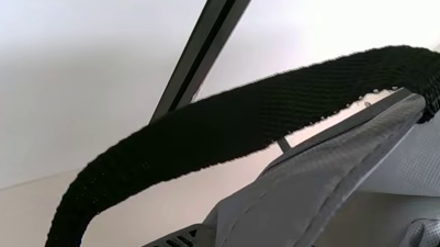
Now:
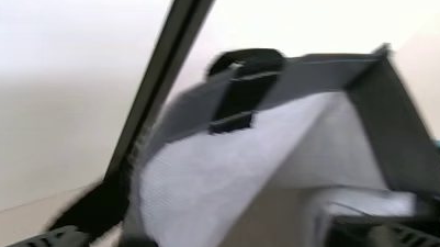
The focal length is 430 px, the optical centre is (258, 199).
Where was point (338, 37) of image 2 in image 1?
[401, 7]
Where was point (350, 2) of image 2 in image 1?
out of view
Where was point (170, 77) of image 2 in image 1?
[215, 44]
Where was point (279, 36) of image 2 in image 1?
[338, 2]
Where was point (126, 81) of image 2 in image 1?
[166, 47]
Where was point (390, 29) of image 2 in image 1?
out of view
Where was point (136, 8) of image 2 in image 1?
out of view
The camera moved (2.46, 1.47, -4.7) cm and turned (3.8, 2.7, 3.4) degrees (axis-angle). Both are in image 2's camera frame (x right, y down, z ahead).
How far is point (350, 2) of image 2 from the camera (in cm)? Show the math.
In image 1: out of view, so can't triangulate
Depth by eye ≈ 49.5 cm
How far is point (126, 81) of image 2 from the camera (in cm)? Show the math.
In image 1: (166, 47)
Lens distortion: small
Without the rotation = (166, 47) rotated by (-3.8, -2.7, -3.4) degrees = (139, 83)
Disparity in x = 139 - 126 = 13 px
Pixels from centre = 139 - 258 = -119 px
Depth = (focal length × move right - pixels from centre × move ahead) / disparity = (430 × 2.46 - (-119) × (-4.7)) / 13 = (1057.8 - 559.3) / 13 = 498.5 / 13 = 38.3 cm
